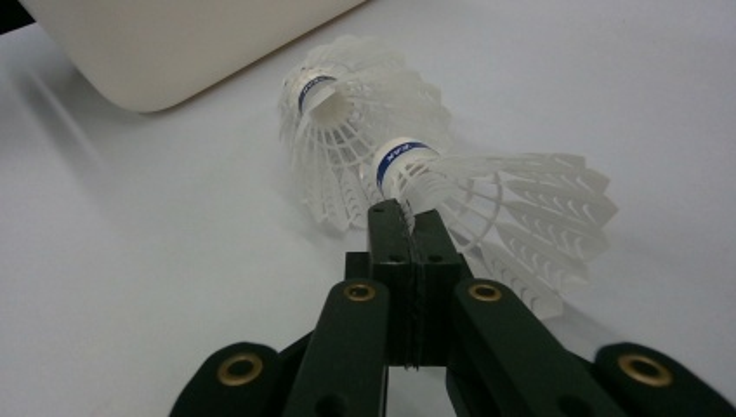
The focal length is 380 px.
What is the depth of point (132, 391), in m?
0.126
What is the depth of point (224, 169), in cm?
19.4
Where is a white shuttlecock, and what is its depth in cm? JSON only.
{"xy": [523, 204], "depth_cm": 11.4}
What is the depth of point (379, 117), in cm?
16.9
